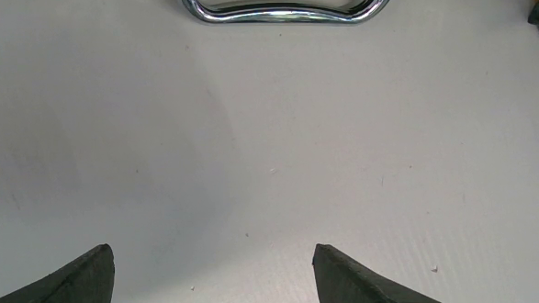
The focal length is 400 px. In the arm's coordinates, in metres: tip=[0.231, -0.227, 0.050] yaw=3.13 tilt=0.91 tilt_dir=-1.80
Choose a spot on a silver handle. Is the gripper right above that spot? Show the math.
Silver handle: pixel (252, 12)
Spot straight below the gripper: (189, 242)
Offset right in the image ≈ 0.030 m
Offset up in the image ≈ 0.113 m
Image right, in the arm's axes = (cos(yaw), sin(yaw)) = (cos(3.13), sin(3.13)) = (-1.000, 0.012)
Image up, in the arm's axes = (-sin(yaw), cos(yaw)) = (-0.012, -1.000)
Move = offset right * image right + offset up * image up = 0.030 * (-1.000, 0.012) + 0.113 * (-0.012, -1.000) = (-0.031, -0.113) m
Target = tip + move = (0.231, -0.227) + (-0.031, -0.113) = (0.200, -0.340) m
Length of the move = sqrt((-0.031)^2 + (-0.113)^2) = 0.117 m
Lined up (within 0.02 m)? 0.117 >= 0.02, so no
